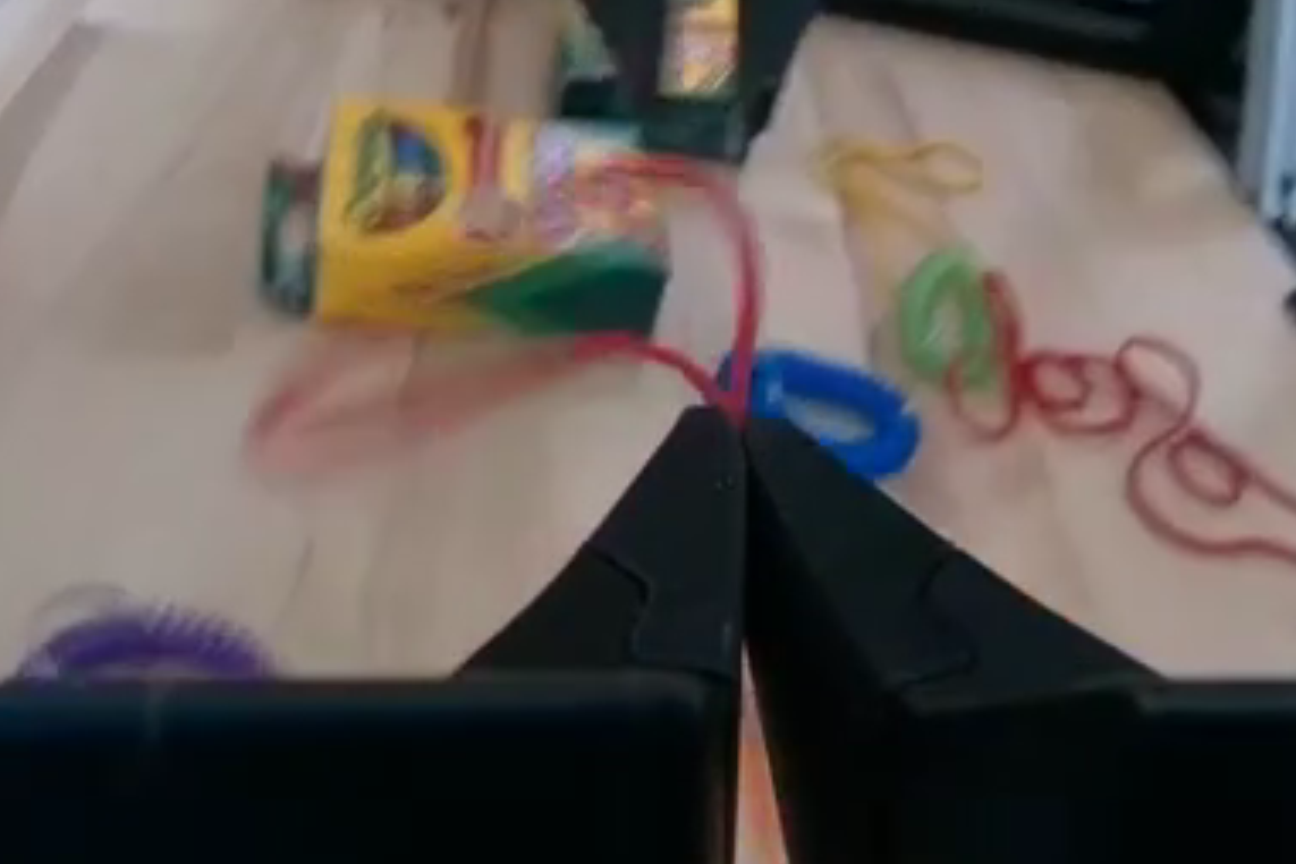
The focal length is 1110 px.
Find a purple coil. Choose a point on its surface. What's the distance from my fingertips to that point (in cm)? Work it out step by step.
Where the fingertips would meet: pixel (740, 471), depth ≈ 11.0 cm
Purple coil: pixel (134, 641), depth ≈ 22.1 cm
Ahead = object depth - fingertip depth = 22.1 - 11.0 = 11.1 cm
Right of the fingertips ≈ -11.2 cm
Down from the fingertips ≈ 5.4 cm
Total distance = √(ahead² + right² + down²) = √(11.1² + (-11.2)² + 5.4²) = 16.7 cm
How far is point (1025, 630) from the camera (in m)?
0.063
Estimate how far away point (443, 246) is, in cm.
29.8
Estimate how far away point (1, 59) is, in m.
0.363
